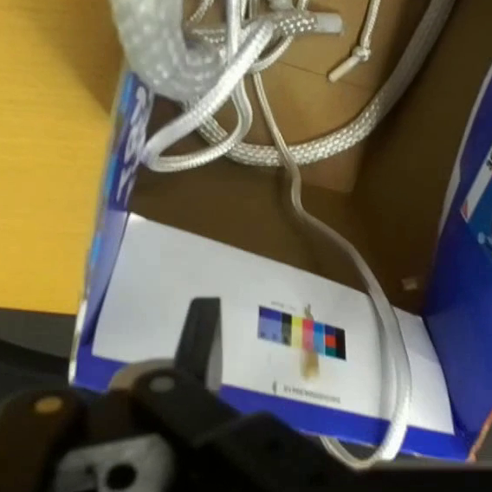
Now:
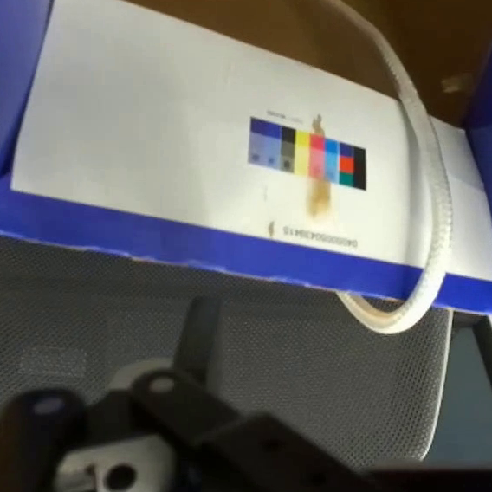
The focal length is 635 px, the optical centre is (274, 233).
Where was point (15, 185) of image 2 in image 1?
[94, 351]
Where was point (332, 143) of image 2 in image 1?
[319, 325]
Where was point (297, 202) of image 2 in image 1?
[294, 367]
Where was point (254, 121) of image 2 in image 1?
[261, 308]
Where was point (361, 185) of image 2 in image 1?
[342, 356]
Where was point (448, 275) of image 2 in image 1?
[410, 426]
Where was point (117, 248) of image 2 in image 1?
hidden
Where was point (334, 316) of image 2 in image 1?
out of view
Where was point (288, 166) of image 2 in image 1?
[287, 341]
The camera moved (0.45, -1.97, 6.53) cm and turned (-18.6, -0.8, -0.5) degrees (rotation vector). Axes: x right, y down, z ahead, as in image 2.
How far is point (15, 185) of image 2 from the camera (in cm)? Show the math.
Match in image 1: (94, 351)
Lens distortion: small
Without the rotation = (94, 351) rotated by (18.6, 0.8, 0.5) degrees = (105, 141)
Disparity in x = 105 − 15 = 90 px
Pixels from centre = 105 − 274 = -169 px
Depth = (focal length × move right − pixels from centre × move ahead) ÷ disparity = (635 × 0.45 − (-169) × 6.53) ÷ 90 = (285.75 − (-1103.57)) ÷ 90 = 1389.32 ÷ 90 = 15.4 cm
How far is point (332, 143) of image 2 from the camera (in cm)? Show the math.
Match in image 1: (319, 325)
Lens distortion: small
Without the rotation = (319, 325) rotated by (18.6, 0.8, 0.5) degrees = (328, 117)
Disparity in y = 117 − 143 = -26 px
Pixels from centre = 117 − 233 = -116 px
Depth = (focal length × move down − pixels from centre × move ahead) ÷ disparity = (635 × (-1.97) − (-116) × 6.53) ÷ (-26) = (-1250.95 − (-757.48)) ÷ (-26) = -493.47 ÷ (-26) = 19.0 cm
